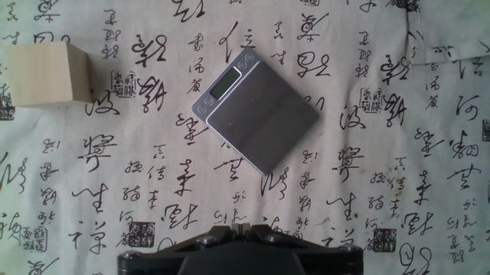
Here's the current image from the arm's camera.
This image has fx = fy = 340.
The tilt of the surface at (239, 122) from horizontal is 2 degrees.
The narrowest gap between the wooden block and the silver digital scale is 111 mm.
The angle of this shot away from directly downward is 6 degrees.
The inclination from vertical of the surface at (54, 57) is 88 degrees.
